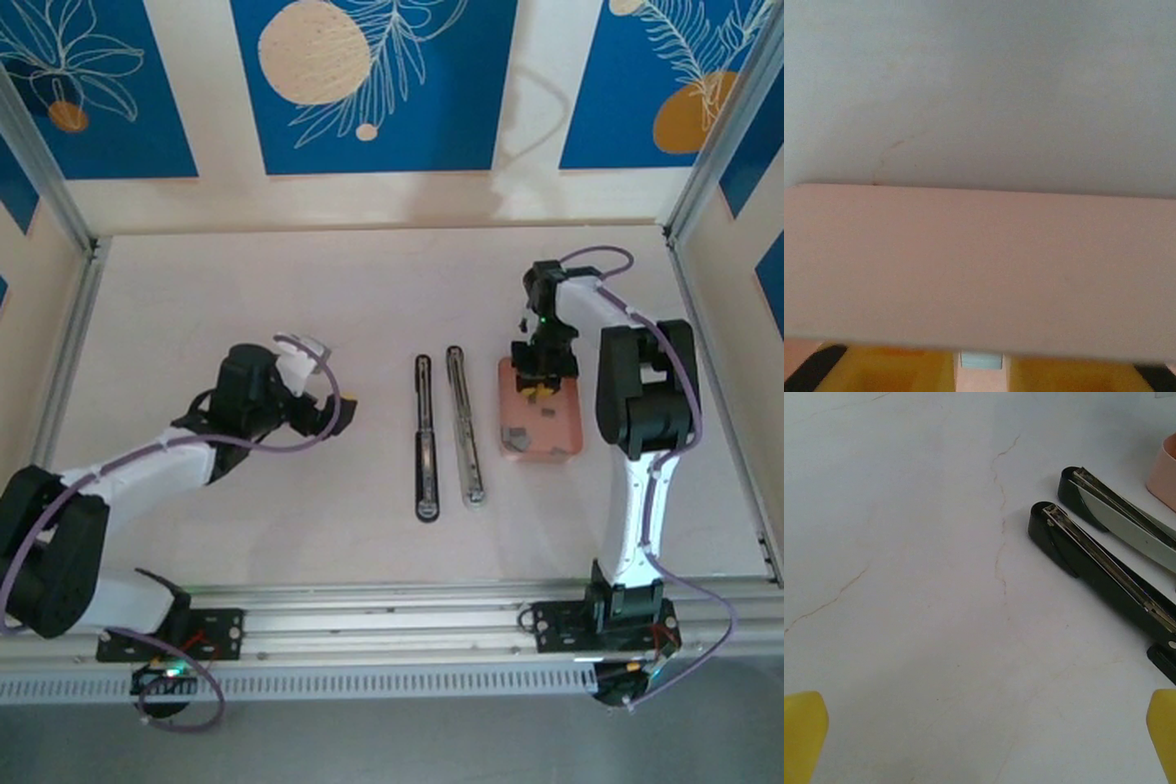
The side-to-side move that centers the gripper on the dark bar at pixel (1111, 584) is 9cm right.
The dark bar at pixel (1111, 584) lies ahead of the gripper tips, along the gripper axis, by 14cm.
